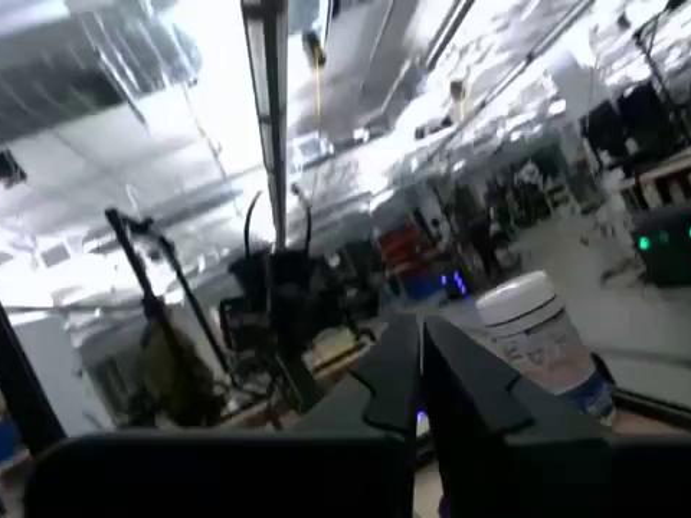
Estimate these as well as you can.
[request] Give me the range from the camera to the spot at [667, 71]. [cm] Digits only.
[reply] 336
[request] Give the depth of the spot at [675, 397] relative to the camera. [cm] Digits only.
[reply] 205
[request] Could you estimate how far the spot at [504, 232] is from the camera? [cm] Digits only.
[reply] 500
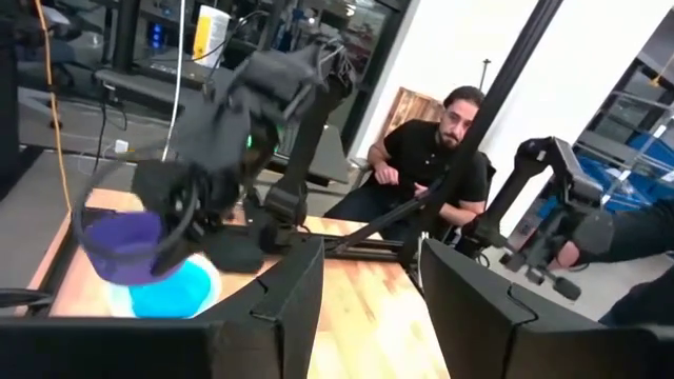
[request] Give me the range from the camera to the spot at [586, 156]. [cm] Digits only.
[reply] 338
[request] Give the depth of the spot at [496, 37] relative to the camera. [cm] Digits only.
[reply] 332
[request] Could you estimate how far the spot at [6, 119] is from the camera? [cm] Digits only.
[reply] 163
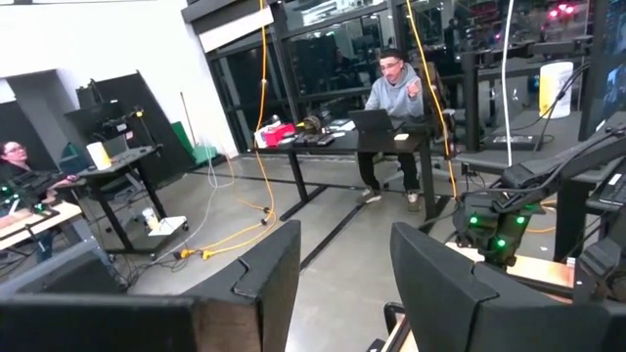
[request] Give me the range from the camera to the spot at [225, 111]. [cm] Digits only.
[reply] 533
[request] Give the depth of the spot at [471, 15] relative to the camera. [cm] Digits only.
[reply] 318
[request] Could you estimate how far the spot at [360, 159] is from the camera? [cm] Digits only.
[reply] 292
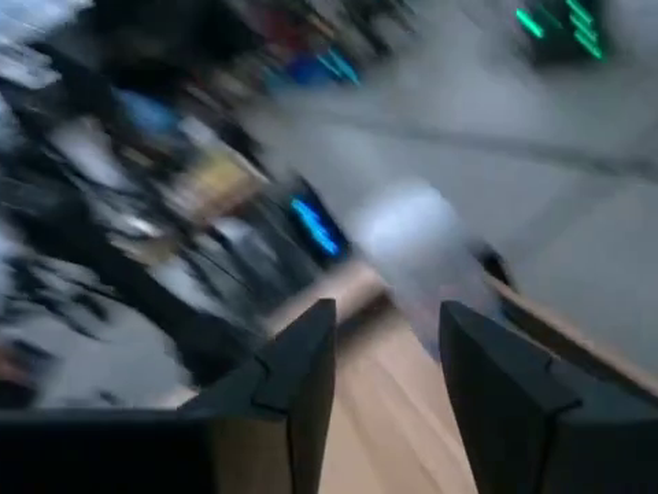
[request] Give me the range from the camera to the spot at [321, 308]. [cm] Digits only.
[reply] 10
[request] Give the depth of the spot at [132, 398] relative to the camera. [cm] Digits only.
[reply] 254
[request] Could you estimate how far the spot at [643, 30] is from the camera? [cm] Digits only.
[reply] 263
